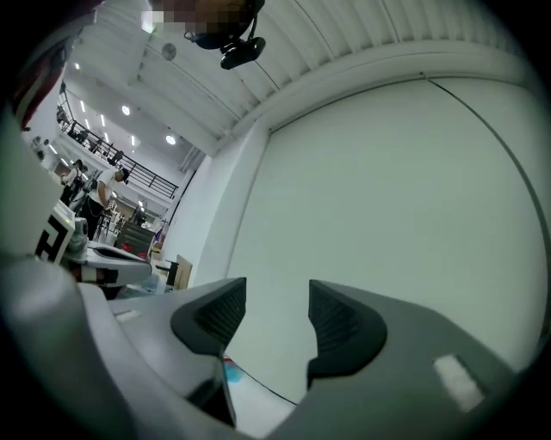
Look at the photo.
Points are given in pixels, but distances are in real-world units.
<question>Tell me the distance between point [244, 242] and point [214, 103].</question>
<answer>191.8 cm</answer>
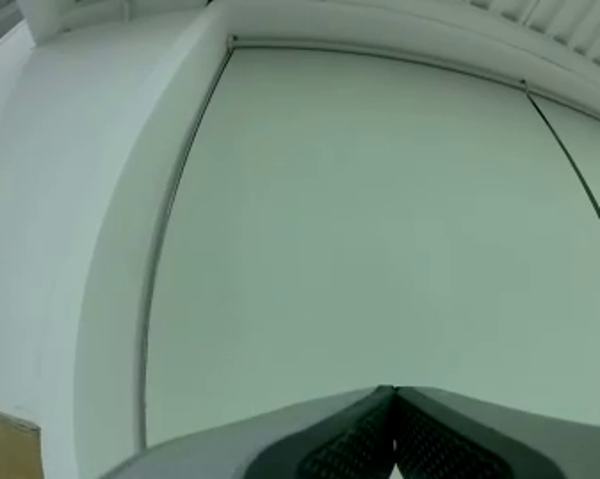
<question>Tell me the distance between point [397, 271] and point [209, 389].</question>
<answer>53.7 cm</answer>
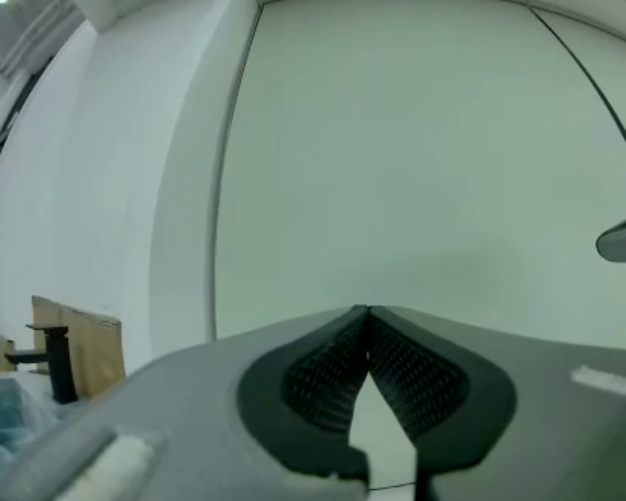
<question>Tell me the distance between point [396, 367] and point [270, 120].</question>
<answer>75.6 cm</answer>
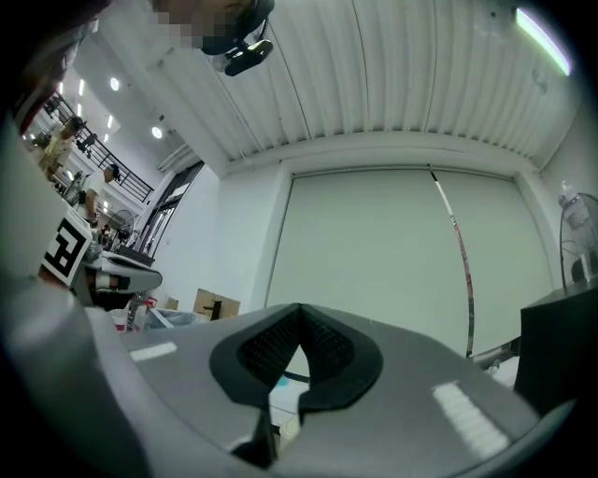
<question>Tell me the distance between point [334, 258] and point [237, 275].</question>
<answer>84.0 cm</answer>
